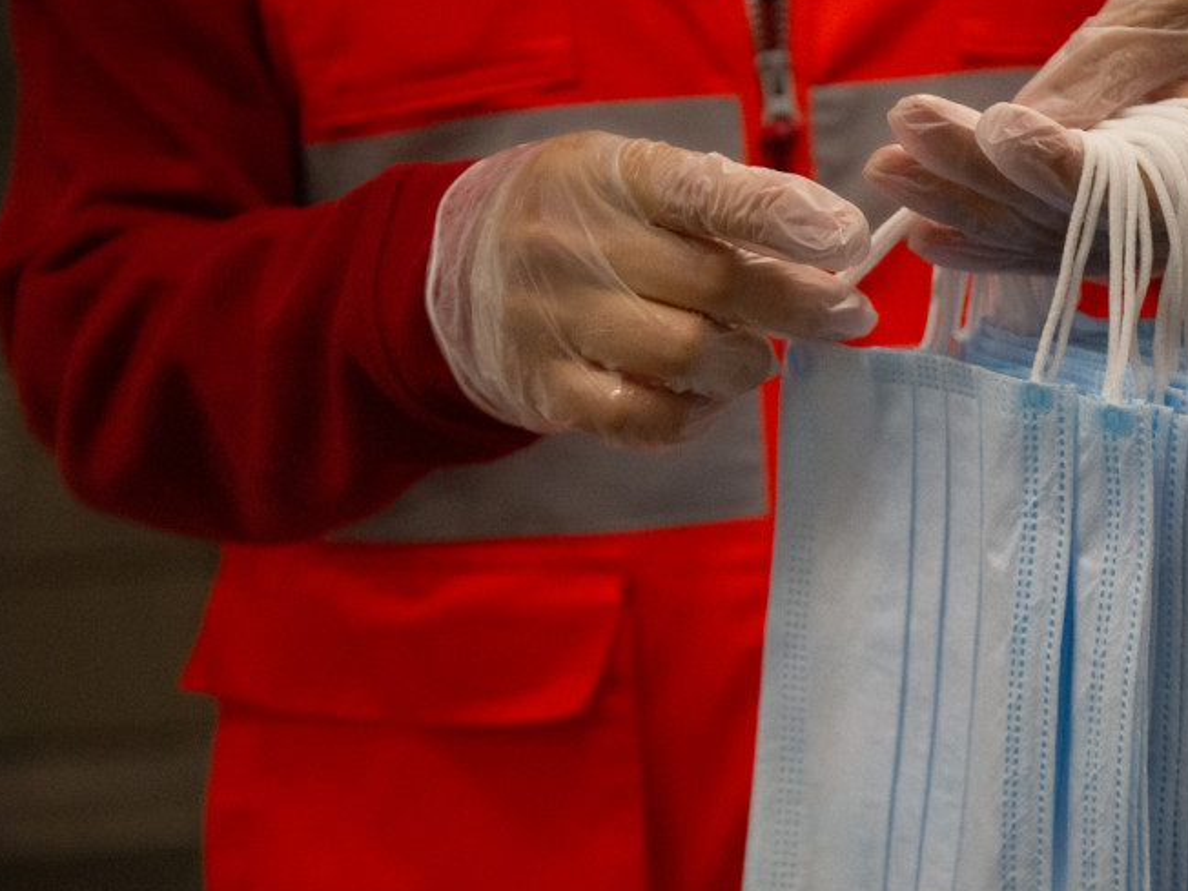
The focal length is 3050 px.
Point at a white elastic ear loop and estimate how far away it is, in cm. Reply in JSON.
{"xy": [1177, 261], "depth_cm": 86.2}
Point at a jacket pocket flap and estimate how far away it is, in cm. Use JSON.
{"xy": [405, 634], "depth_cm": 101.1}
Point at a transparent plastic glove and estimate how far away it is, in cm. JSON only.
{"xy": [1101, 75], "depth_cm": 93.1}
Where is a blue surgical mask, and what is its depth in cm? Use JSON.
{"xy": [1057, 671], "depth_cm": 87.0}
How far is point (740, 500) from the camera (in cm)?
101.1
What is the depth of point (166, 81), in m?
0.99
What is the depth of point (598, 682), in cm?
99.3
